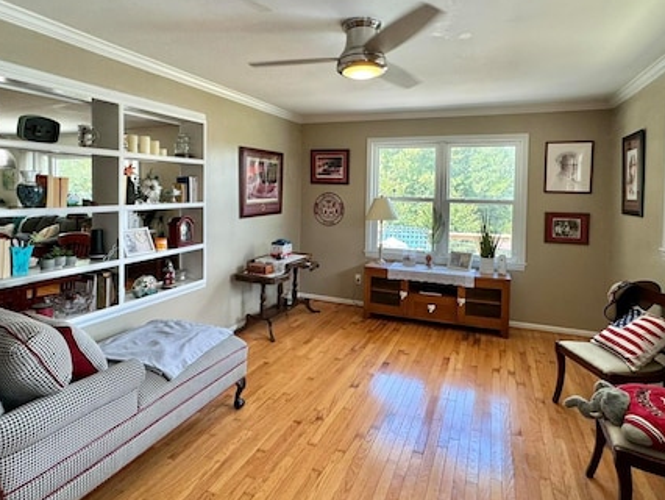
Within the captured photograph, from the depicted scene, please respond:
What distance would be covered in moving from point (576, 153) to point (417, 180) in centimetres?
166

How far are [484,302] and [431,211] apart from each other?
3.81 ft

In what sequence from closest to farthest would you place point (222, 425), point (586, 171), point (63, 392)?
point (63, 392) → point (222, 425) → point (586, 171)

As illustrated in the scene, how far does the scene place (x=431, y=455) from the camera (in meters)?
2.42

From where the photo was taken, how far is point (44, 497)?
1613 millimetres

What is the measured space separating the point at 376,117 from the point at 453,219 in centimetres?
152

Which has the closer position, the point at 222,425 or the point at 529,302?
the point at 222,425

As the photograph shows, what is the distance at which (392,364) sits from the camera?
3581 mm

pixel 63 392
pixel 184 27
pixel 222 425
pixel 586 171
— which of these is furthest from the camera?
pixel 586 171

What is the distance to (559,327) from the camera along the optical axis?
173 inches

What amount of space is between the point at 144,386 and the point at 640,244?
3638mm

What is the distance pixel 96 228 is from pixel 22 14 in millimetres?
1401

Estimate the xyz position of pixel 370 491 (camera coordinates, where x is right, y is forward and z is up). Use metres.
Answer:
(0.19, 2.13, -1.15)

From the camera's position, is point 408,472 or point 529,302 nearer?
point 408,472

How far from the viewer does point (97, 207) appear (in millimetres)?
2654

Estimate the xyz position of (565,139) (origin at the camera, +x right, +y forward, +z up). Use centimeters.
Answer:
(243, 410, 117)

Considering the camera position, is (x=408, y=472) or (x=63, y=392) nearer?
(x=63, y=392)

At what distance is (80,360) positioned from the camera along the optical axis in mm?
1833

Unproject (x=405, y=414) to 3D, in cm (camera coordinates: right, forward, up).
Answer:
(48, 282, -106)

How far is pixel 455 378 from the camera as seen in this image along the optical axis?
132 inches

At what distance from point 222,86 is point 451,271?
3016mm

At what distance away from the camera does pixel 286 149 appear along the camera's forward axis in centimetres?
488

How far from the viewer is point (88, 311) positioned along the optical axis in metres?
2.70
